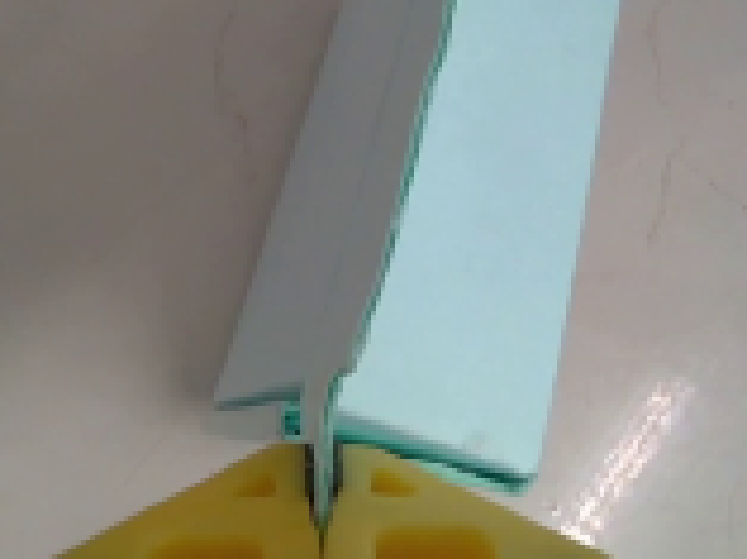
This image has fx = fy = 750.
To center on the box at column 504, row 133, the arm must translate right.
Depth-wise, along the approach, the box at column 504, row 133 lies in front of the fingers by 2.0 inches.
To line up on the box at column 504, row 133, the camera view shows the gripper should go up.
